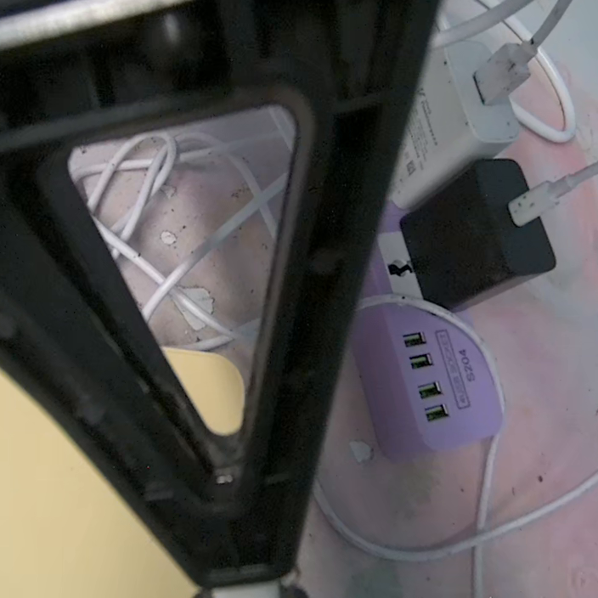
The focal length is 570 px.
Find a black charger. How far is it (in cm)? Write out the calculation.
Location: (473, 252)
Endpoints: (449, 180), (498, 291)
Size in the image = sqrt((498 - 449)**2 + (291 - 180)**2) = 121 px
Physical size ~ 4.8 cm
Depth = focal length * physical size / size in the image = 570 * 4.8 / 121 = 22.6 cm
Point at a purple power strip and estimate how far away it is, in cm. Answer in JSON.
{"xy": [433, 397], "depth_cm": 25.5}
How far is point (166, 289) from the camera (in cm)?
25.2
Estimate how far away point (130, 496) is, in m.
0.080
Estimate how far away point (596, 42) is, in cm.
46.2
